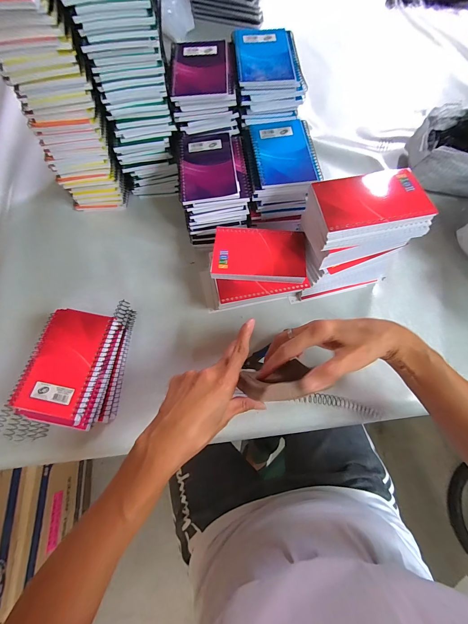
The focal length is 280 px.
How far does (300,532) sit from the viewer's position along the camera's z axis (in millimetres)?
350

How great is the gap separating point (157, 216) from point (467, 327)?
0.549 meters

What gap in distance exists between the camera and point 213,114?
418mm

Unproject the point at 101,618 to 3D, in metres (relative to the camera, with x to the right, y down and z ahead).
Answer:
(-0.457, 1.060, 0.954)

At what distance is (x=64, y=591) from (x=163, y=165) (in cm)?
55.5

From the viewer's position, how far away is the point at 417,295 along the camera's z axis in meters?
0.441

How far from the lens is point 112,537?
236 mm

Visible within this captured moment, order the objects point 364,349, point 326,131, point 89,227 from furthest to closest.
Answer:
point 326,131
point 89,227
point 364,349

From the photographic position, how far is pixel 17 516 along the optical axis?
26.86 inches

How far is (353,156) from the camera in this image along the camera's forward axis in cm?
56.3

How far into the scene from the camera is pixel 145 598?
1.011 meters

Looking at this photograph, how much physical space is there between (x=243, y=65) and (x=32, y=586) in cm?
64.8

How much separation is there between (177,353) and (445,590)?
360 mm

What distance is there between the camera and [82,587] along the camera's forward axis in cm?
23.1

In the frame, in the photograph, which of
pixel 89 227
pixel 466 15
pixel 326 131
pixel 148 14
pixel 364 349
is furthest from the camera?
pixel 466 15

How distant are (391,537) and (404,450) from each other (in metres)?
0.941

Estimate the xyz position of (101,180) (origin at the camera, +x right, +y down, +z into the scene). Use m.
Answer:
(-0.223, -0.222, 0.465)

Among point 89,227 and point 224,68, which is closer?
point 224,68

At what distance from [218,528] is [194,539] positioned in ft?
0.185

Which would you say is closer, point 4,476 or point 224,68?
point 224,68

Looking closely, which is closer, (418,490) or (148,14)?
(148,14)

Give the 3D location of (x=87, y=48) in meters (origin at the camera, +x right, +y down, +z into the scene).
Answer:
(-0.172, -0.311, 0.326)

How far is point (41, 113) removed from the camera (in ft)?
1.232
